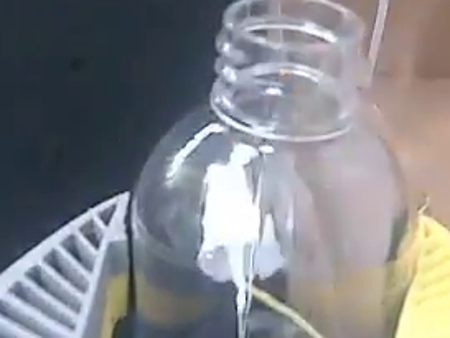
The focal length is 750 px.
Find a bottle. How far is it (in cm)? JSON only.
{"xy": [272, 269], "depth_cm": 10.0}
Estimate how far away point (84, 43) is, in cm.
28.8
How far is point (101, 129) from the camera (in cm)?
25.7
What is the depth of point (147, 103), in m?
0.27
